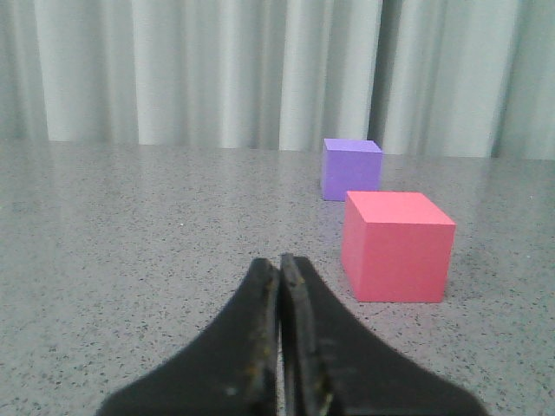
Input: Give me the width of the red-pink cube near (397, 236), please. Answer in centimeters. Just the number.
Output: 8.2
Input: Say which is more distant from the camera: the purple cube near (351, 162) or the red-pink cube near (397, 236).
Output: purple cube
